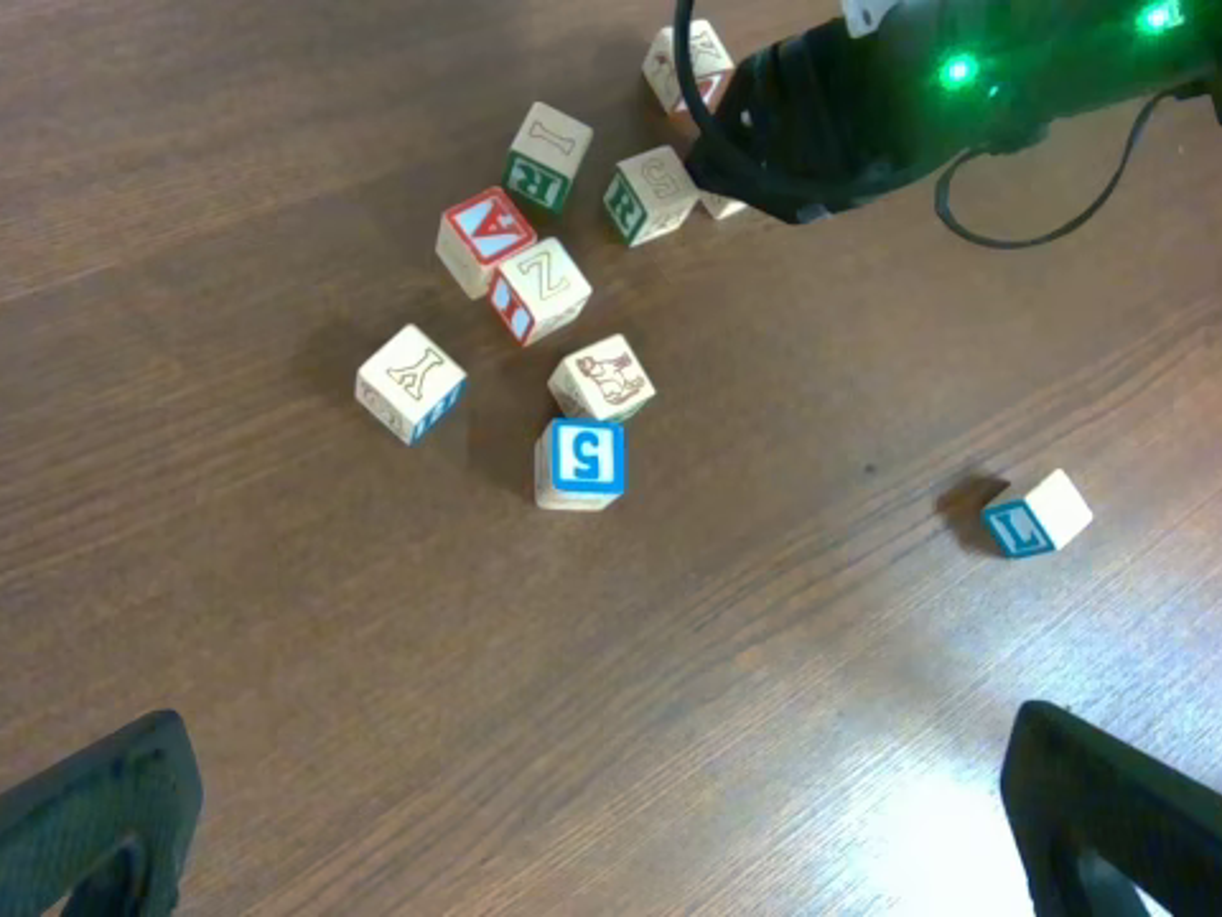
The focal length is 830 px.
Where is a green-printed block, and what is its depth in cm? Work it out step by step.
Location: (538, 182)
Edges: (507, 169), (566, 198)
Span in pixels = √((566 - 507)² + (198 - 169)²) = 66 px
True span ≈ 3.0 cm
Distance = focal length · true span / span in pixels = 830 · 3.0 / 66 = 37.7 cm
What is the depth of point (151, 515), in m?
0.307
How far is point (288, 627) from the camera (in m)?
0.310
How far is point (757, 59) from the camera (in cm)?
31.5
